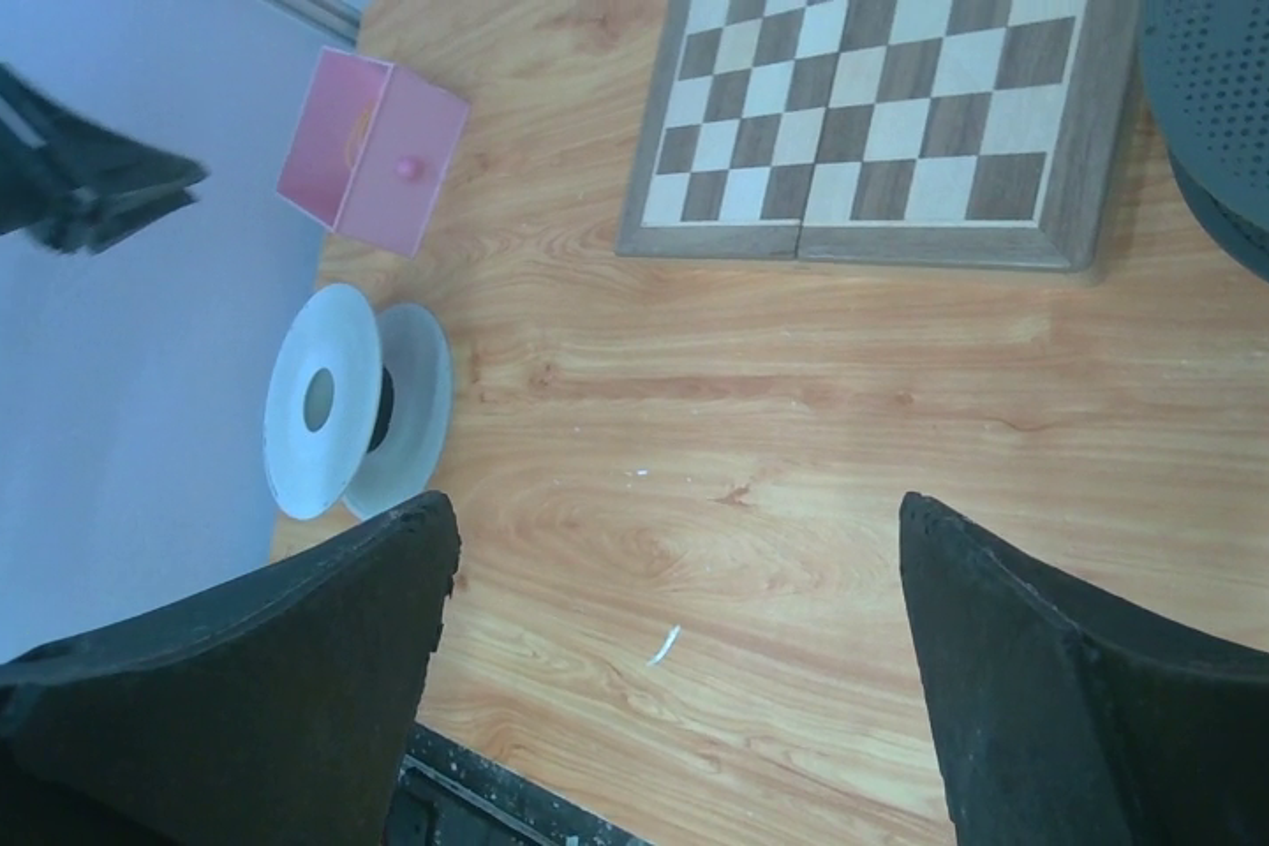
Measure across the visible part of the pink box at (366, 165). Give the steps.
Physical span ≈ 14.7 cm
Edges: (344, 235), (400, 66)
Apparent span = √((400 − 344)² + (235 − 66)²) = 178 px
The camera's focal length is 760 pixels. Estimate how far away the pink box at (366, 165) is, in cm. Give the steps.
Depth = focal length × physical span / apparent span = 760 × 14.7 / 178 = 62.8 cm
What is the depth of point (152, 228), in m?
0.736
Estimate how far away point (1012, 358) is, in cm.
34.6
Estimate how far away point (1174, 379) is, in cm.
30.4
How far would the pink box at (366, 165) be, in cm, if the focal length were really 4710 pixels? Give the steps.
Depth = focal length × physical span / apparent span = 4710 × 14.7 / 178 = 389.0 cm
